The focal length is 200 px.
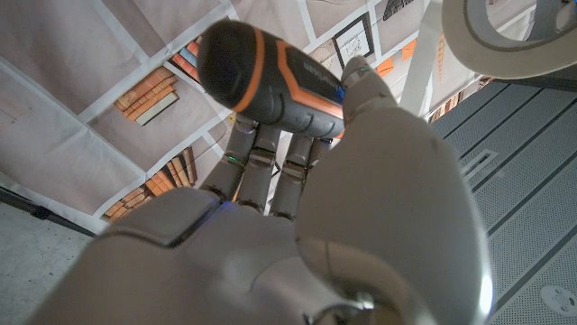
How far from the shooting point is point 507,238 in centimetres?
155.7

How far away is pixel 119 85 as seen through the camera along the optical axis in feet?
1.28

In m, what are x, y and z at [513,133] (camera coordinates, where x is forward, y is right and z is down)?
(1.816, 2.073, -0.282)

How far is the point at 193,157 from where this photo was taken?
1.687 ft

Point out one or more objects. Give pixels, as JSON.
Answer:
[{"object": "screwdriver", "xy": [271, 76]}]

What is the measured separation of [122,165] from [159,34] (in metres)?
0.28

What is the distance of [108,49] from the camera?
36.1 centimetres

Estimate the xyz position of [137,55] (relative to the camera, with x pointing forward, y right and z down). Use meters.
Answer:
(0.379, -0.282, -0.198)

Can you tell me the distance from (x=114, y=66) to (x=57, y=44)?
0.07 metres

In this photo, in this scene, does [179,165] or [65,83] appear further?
[179,165]

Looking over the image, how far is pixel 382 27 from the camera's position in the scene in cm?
53.7

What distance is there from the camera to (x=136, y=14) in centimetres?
35.3

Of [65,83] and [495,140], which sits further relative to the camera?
[495,140]

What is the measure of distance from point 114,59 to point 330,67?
47.1 cm

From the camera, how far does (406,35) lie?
575mm

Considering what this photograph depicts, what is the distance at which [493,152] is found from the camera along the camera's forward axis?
1.85 meters

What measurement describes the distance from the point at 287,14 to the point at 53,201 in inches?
25.16

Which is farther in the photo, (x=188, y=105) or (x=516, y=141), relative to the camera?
(x=516, y=141)
